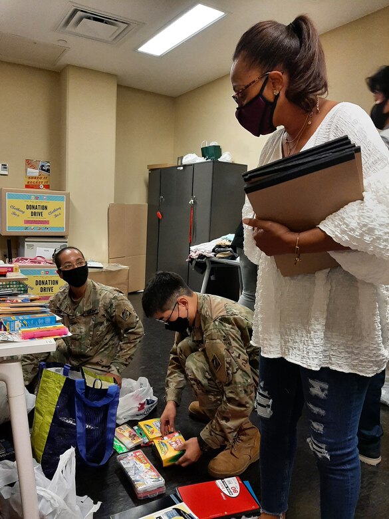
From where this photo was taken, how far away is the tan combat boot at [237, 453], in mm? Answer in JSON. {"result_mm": 2053}
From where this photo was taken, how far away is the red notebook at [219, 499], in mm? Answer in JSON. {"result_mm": 1827}
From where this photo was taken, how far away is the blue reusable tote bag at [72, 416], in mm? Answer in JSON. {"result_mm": 1975}
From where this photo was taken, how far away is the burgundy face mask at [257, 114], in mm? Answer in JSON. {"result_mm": 1415}
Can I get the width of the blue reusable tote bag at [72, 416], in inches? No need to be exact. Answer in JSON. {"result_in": 15}
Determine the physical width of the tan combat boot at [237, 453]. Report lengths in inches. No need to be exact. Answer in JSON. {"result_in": 4}
